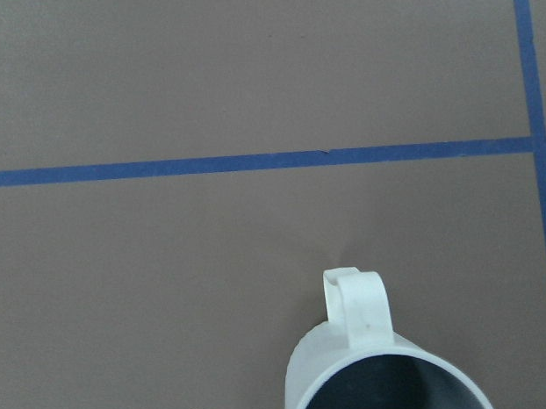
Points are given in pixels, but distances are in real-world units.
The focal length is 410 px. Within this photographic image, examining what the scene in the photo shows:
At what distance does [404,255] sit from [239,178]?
4.41 inches

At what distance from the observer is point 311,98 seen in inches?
10.25

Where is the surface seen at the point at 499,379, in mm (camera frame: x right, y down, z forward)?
(134, 104, 240)

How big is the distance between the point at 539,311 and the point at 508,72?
14.9 centimetres

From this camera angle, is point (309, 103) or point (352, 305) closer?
point (352, 305)

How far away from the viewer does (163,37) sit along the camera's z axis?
0.267 metres

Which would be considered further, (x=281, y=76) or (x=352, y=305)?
(x=281, y=76)

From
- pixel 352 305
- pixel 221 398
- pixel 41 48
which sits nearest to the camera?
pixel 352 305

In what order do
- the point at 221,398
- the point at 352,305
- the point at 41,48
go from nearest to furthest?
the point at 352,305, the point at 221,398, the point at 41,48

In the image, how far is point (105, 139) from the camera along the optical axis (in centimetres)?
26.0

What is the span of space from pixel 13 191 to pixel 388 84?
24.7cm

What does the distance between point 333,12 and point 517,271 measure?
19.9 cm

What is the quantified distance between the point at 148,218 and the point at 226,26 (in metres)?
0.134

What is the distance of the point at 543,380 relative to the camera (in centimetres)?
23.9

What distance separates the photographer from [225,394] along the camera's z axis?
0.243m

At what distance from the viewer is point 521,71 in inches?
10.20

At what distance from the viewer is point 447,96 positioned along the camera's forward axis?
259 mm

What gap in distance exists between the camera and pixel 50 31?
0.269m

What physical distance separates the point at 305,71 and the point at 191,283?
15.2 centimetres

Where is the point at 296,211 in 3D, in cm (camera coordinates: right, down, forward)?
(1.4, 0.4, 25.3)

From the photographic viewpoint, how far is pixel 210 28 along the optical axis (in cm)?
26.6

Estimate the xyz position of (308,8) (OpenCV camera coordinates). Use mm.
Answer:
(23, -128, 266)
